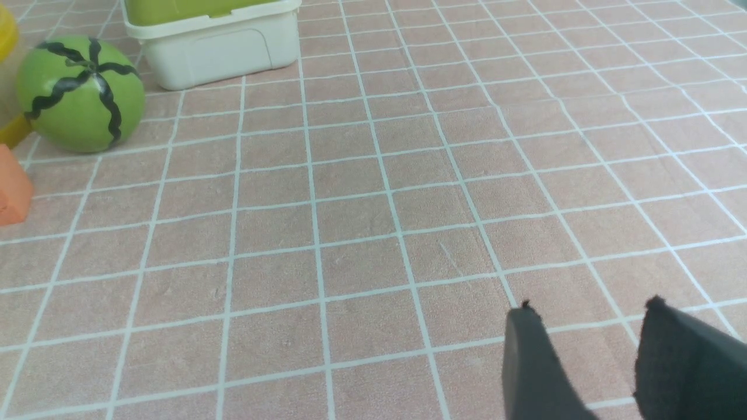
Any idea how wide the watermelon is? No need to be exact.
8cm
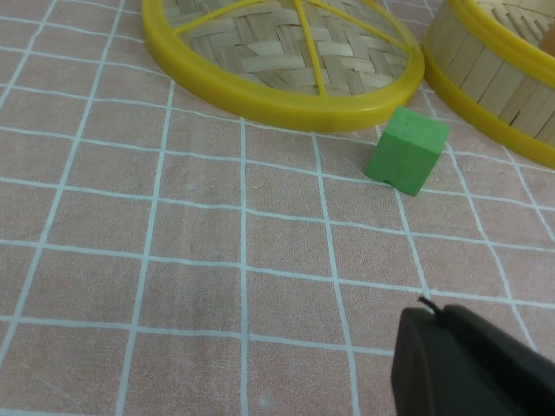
Any idea how wide the cube is? No need to be exact.
4cm
